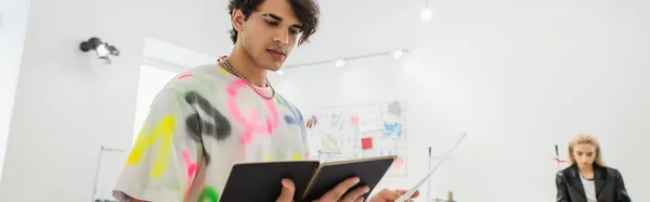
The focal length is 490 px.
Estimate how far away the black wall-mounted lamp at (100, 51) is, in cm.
299.8
